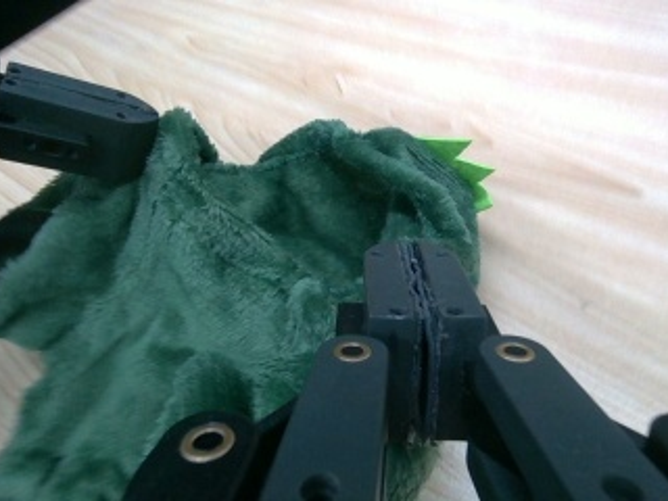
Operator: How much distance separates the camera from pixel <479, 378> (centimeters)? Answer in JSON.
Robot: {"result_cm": 6.8}
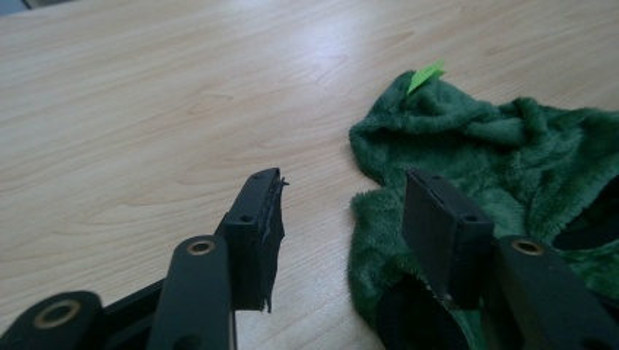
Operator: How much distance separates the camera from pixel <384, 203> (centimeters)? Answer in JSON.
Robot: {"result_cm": 16.8}
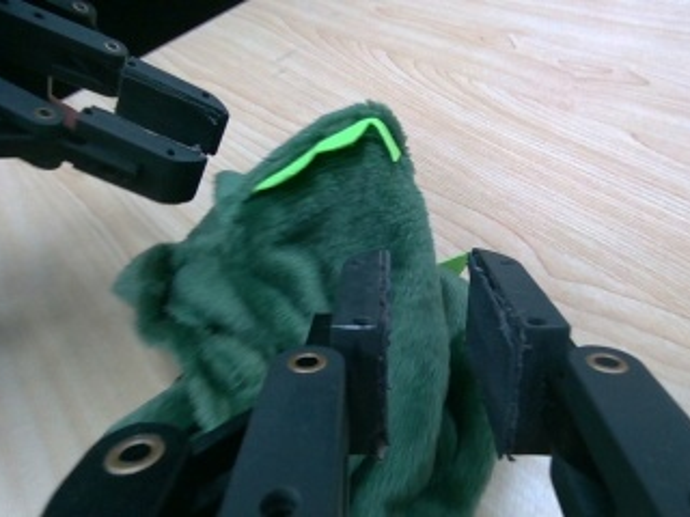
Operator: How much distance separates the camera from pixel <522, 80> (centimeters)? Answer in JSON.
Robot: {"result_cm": 30.7}
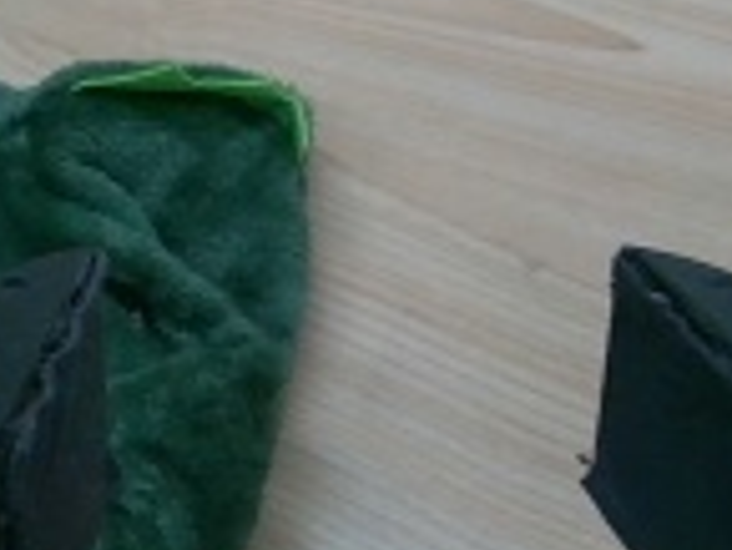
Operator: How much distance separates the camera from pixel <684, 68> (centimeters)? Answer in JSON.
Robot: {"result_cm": 24.1}
